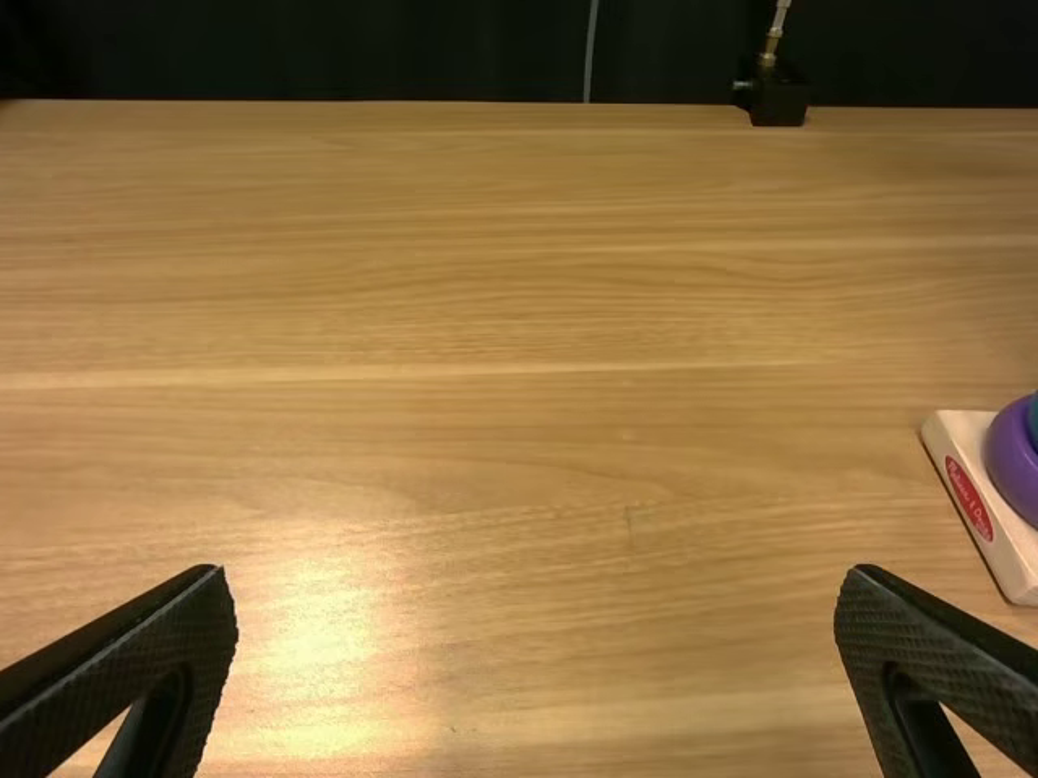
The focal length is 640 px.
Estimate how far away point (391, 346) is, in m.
0.319
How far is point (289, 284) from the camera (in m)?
0.353
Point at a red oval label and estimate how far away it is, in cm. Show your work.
Location: (967, 495)
Edges: (947, 456), (990, 540)
Span in pixels = √((990 − 947)² + (540 − 456)²) = 94 px
True span ≈ 3.7 cm
Depth = focal length × true span ÷ span in pixels = 640 × 3.7 ÷ 94 = 25.2 cm
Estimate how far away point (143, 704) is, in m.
0.065
